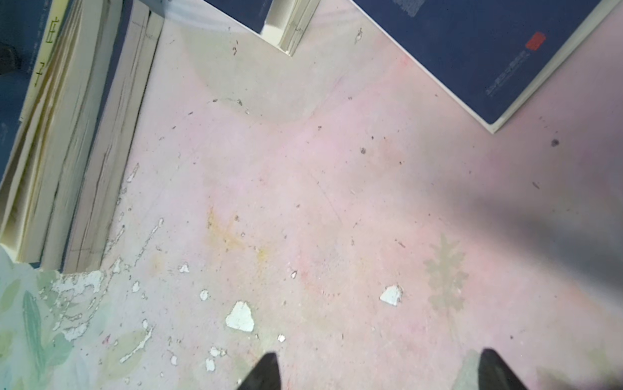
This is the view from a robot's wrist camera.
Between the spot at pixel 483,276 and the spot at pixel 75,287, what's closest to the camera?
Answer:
the spot at pixel 483,276
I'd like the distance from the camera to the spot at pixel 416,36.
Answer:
about 15.9 cm
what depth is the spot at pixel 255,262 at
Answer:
about 22.0 cm
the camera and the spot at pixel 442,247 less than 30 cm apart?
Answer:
yep
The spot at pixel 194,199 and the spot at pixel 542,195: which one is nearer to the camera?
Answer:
the spot at pixel 542,195
